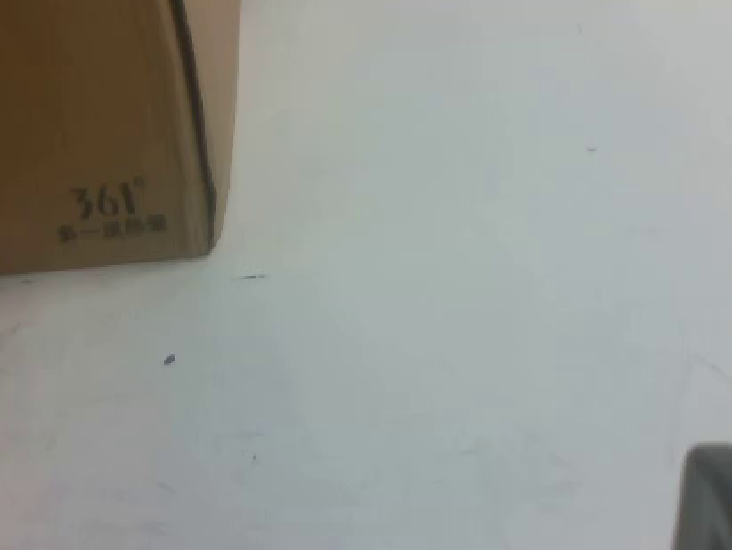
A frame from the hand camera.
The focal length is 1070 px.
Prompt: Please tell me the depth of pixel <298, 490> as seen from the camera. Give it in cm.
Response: It's roughly 28.2 cm from the lens.

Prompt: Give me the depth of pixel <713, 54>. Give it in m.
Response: Approximately 0.458 m.

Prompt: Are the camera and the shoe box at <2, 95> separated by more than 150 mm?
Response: yes

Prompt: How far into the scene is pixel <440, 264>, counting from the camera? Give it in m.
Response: That's 0.356 m.

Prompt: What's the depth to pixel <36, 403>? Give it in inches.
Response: It's about 12.3 in away.

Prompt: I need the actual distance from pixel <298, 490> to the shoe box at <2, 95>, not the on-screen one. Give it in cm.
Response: 14.8 cm or so.

